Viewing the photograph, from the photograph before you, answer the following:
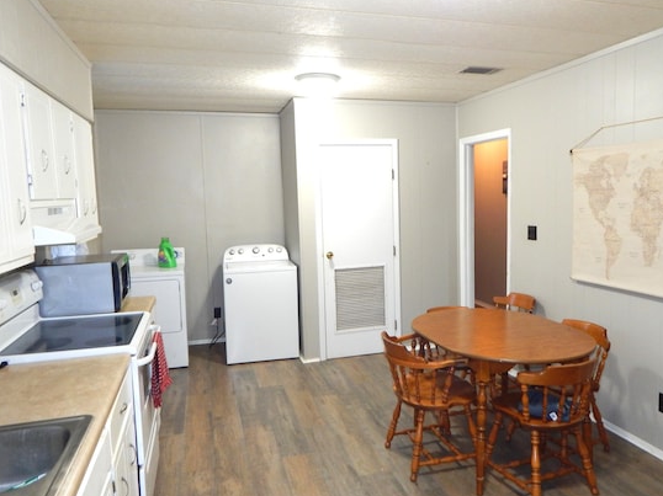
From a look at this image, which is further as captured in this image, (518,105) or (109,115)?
(109,115)

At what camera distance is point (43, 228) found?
2199mm

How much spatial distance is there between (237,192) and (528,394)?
357cm

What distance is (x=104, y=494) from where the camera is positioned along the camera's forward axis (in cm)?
159

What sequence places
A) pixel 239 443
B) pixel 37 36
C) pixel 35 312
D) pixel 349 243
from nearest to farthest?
pixel 37 36 → pixel 35 312 → pixel 239 443 → pixel 349 243

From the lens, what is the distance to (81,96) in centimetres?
303

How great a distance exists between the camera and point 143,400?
2.41 metres

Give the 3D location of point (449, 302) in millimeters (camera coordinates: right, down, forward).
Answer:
(1137, 522, 4984)

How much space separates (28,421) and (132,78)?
8.86 ft

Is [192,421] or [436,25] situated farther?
[192,421]

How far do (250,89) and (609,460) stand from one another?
345cm

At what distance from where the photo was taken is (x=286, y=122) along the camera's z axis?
4884 millimetres

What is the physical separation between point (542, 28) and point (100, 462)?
107 inches

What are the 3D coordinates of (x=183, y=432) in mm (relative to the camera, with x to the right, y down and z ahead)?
(-952, 1188, 3397)

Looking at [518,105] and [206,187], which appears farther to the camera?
[206,187]

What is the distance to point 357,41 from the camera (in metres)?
2.82

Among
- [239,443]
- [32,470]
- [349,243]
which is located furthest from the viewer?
[349,243]

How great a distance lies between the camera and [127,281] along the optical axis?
3.17 meters

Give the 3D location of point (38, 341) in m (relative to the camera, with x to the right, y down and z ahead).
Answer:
(-1.27, 0.41, 2.33)

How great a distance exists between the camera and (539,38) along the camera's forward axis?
2.81 meters

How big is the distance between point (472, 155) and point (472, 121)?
353mm

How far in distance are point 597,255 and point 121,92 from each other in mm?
3663

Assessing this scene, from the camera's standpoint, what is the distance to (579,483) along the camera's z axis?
8.61ft
